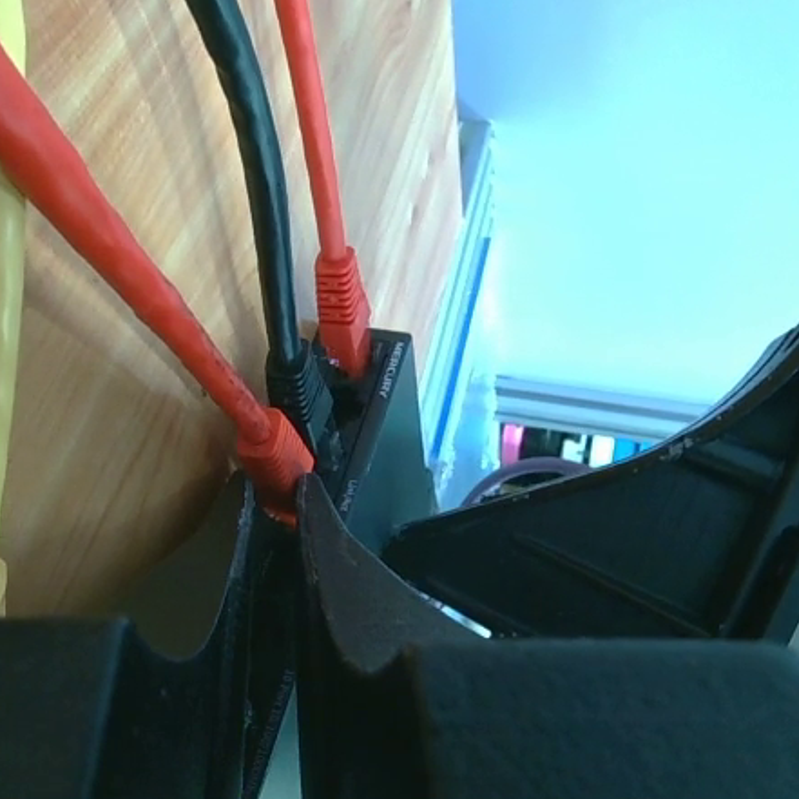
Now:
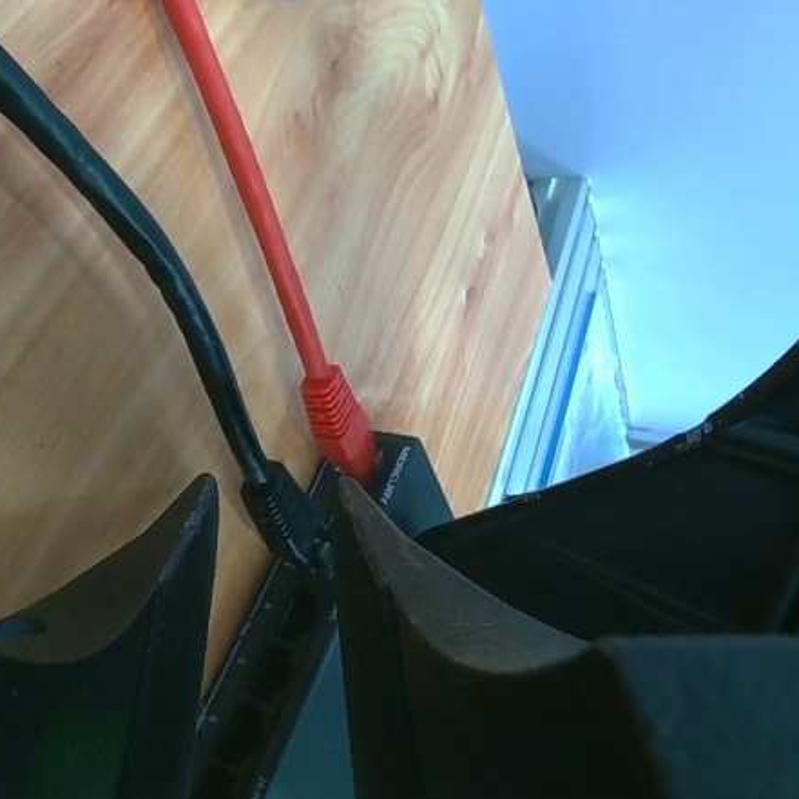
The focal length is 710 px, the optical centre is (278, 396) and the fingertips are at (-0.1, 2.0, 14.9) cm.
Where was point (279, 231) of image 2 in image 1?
[320, 89]
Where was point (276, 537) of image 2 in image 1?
[298, 419]
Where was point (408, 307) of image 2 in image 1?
[376, 210]
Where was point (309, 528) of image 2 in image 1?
[322, 414]
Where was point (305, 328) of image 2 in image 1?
[331, 201]
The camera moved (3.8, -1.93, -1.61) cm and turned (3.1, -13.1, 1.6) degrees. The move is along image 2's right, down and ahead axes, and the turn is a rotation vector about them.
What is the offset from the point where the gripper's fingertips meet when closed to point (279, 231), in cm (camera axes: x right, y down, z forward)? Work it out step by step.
Match in image 1: (320, 89)
Lens distortion: small
Corrected for the turn = (320, 89) rotated by (-3.1, 13.1, -1.6) degrees = (477, 119)
Disparity in x = 477 - 279 = 198 px
Pixels from centre = 477 - 278 = 199 px
Depth = (focal length * move right - pixels from centre * move ahead) / disparity = (710 * 3.8 - 199 * (-1.61)) / 198 = (2698 - (-320.39)) / 198 = 3018.39 / 198 = 15.2 cm
Right of the camera = (x - centre x) * depth / focal length = (279 - 278) * 15.2 / 710 = 0.0 cm
Down from the camera = (y - centre y) * depth / focal length = (231 - 396) * 15.2 / 710 = -3.5 cm
From the fingertips = (right, down, depth) - fingertips = (0.0, -3.5, 15.2) - (-0.1, 2.0, 14.9) = (0.1, -5.5, 0.3) cm
Between the fingers? no
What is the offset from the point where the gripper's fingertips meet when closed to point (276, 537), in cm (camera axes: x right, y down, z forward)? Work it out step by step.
Match in image 1: (298, 419)
Lens distortion: small
Corrected for the turn = (298, 419) rotated by (-3.1, 13.1, -1.6) degrees = (466, 456)
Disparity in x = 466 - 276 = 190 px
Pixels from centre = 466 - 278 = 188 px
Depth = (focal length * move right - pixels from centre * move ahead) / disparity = (710 * 3.8 - 188 * (-1.61)) / 190 = (2698 - (-302.68)) / 190 = 3000.68 / 190 = 15.8 cm
Right of the camera = (x - centre x) * depth / focal length = (276 - 278) * 15.8 / 710 = 0.0 cm
Down from the camera = (y - centre y) * depth / focal length = (537 - 396) * 15.8 / 710 = 3.1 cm
From the fingertips = (right, down, depth) - fingertips = (0.0, 3.1, 15.8) - (-0.1, 2.0, 14.9) = (0.1, 1.1, 0.9) cm
Between the fingers? maybe
